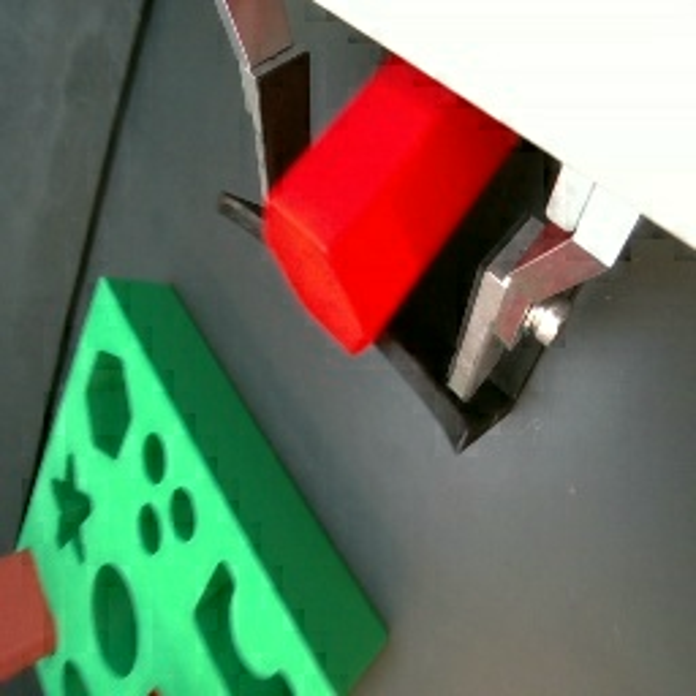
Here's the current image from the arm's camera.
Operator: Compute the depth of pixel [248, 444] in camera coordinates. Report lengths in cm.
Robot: About 24.8 cm.
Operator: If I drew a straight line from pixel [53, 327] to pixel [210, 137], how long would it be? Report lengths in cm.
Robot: About 21.2 cm.
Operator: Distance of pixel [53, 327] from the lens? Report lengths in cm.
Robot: About 37.5 cm.
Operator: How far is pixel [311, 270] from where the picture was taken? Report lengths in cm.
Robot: About 12.9 cm.
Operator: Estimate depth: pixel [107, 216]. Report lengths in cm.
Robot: About 35.0 cm.
